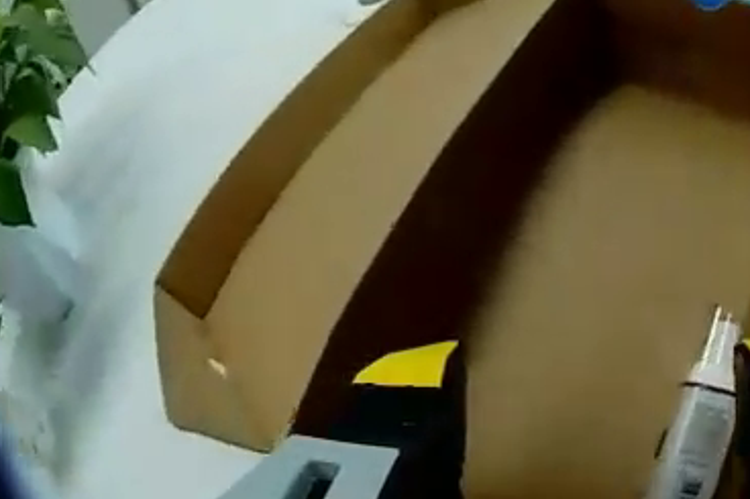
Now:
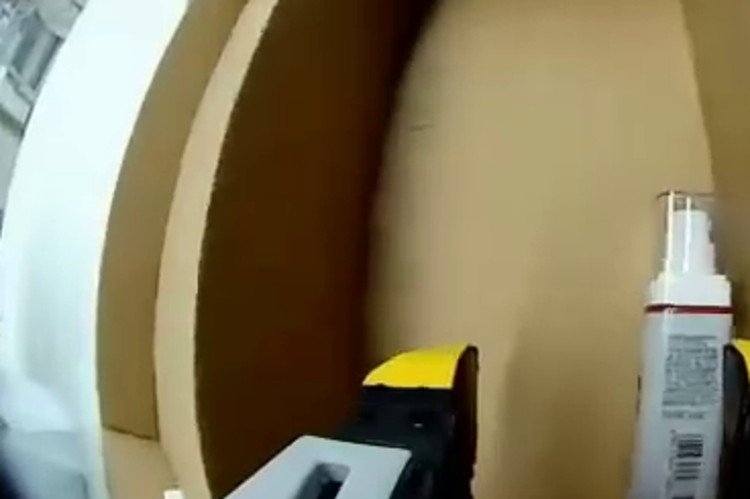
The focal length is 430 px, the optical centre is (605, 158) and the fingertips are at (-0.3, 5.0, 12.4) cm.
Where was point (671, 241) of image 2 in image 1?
[711, 340]
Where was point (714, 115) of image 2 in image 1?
out of view
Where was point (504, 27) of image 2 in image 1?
[640, 143]
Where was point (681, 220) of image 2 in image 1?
[721, 328]
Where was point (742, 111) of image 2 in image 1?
out of view
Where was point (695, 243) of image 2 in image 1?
[727, 346]
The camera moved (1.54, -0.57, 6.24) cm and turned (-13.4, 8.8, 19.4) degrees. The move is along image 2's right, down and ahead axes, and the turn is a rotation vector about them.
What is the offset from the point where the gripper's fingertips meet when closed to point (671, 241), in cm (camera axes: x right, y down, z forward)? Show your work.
In image 1: (711, 340)
Lens distortion: too large to triangulate
Estimated depth ≈ 14.5 cm
Right of the camera = (x - centre x) · depth / focal length = (671 - 605) · 14.5 / 430 = 2.2 cm
Down from the camera = (y - centre y) · depth / focal length = (241 - 158) · 14.5 / 430 = 2.8 cm
From the fingertips = (right, down, depth) - fingertips = (2.2, 2.8, 14.5) - (-0.3, 5.0, 12.4) = (2.5, -2.2, 2.1) cm
Between the fingers? no
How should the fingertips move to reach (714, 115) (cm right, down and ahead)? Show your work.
In image 1: out of view, so can't triangulate
Estimated depth ≈ 17.2 cm
Right of the camera ≈ 4.5 cm
Down from the camera ≈ -1.8 cm
From the fingertips = (right, down, depth) - fingertips = (4.5, -1.8, 17.2) - (-0.3, 5.0, 12.4) = (4.8, -6.8, 4.8) cm
Between the fingers? no
